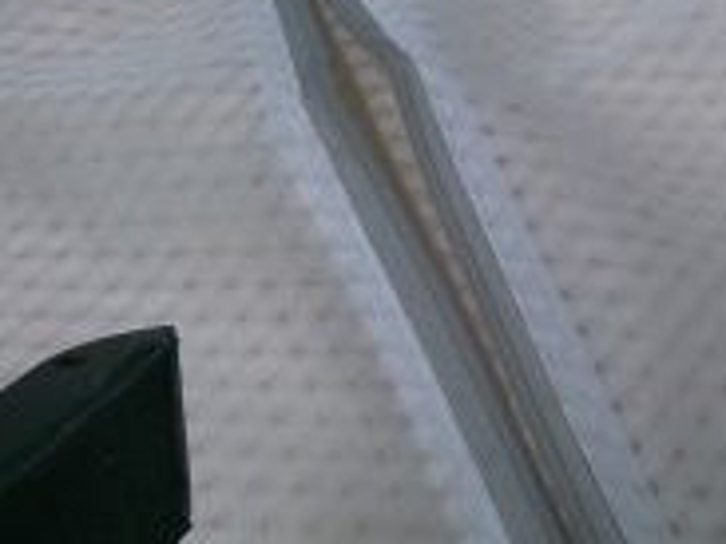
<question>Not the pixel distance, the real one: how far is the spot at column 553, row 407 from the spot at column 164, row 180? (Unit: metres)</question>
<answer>0.089</answer>
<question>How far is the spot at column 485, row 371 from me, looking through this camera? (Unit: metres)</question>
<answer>0.147</answer>
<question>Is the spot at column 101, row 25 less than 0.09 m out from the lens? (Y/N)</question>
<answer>N</answer>
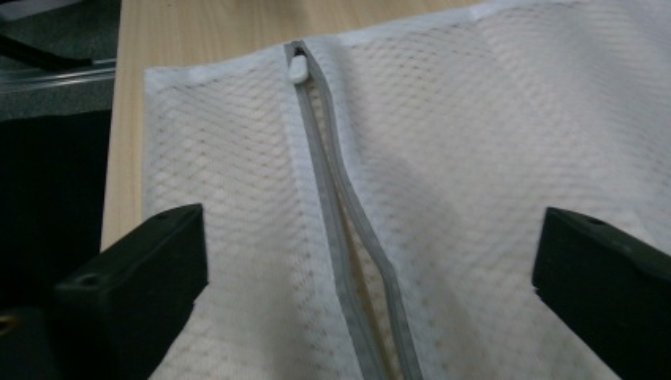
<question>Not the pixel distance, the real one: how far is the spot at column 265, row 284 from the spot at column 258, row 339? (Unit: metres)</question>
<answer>0.020</answer>
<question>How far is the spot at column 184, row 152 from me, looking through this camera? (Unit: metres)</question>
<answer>0.167</answer>
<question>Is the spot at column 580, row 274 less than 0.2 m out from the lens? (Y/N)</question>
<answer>Y</answer>
